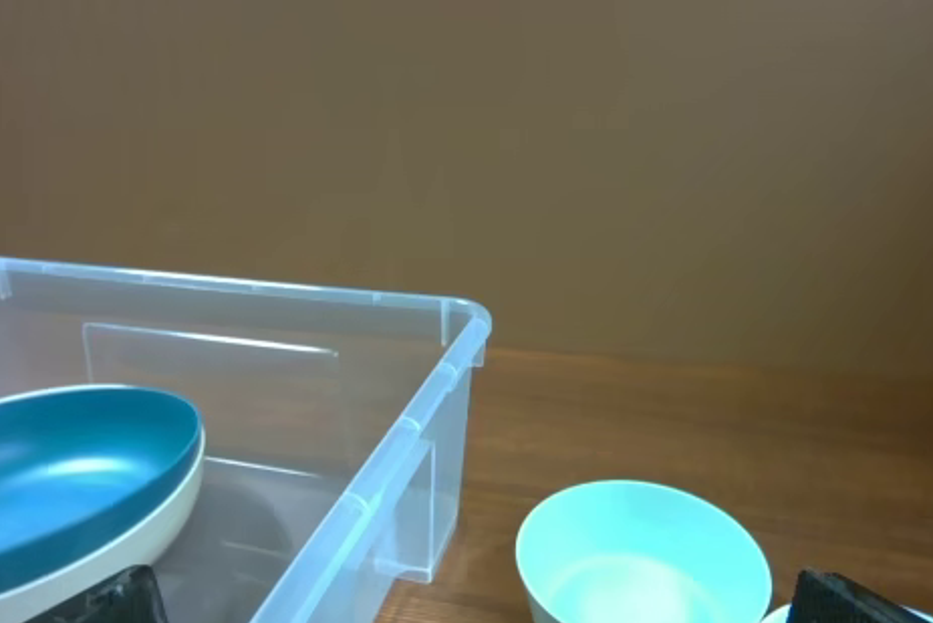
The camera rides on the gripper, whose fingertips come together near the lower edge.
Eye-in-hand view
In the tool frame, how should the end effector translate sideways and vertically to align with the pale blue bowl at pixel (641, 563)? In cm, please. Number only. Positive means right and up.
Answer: 8.1, -18.2
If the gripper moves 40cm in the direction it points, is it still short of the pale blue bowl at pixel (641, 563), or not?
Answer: no
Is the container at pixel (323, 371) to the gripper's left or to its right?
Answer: left
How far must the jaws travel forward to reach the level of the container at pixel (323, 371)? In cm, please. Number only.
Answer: 29.4
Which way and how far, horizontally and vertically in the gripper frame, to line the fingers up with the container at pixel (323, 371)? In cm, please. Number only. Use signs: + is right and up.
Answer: -10.8, -10.4
